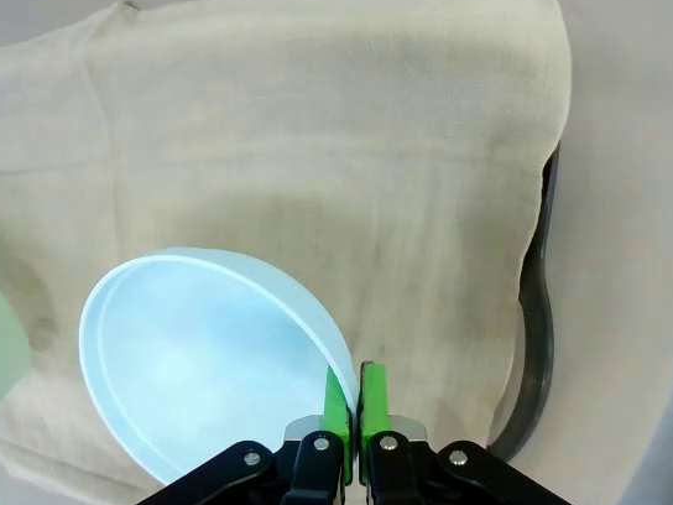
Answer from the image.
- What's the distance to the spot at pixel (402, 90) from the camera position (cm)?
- Estimated at 17.1 centimeters.
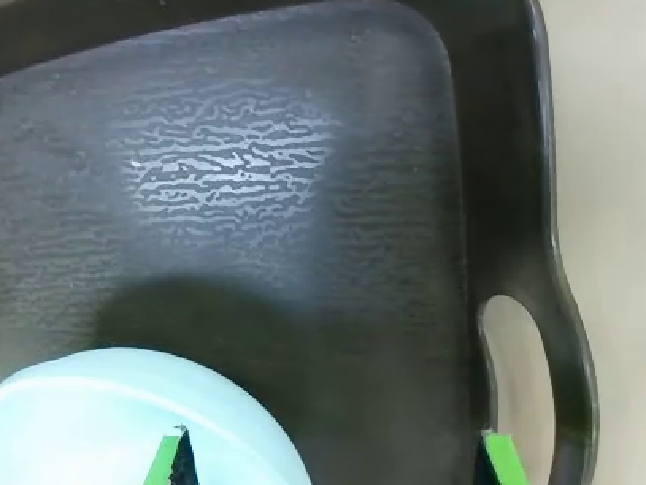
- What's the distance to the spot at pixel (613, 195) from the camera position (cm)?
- Estimated at 15.5 centimeters.
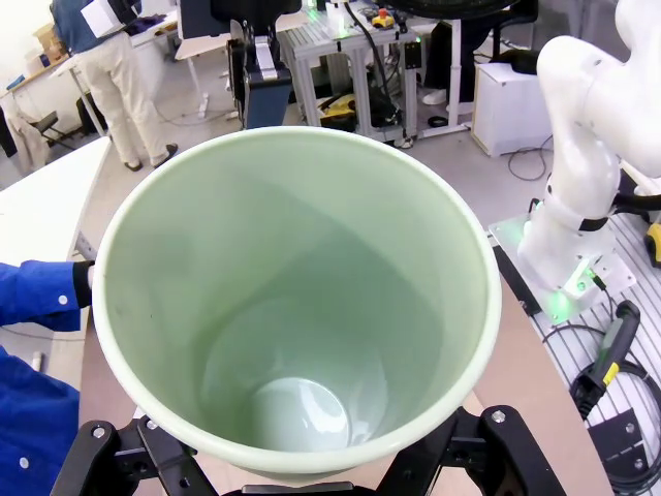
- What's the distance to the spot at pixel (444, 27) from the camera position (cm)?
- Estimated at 181.4 centimeters.
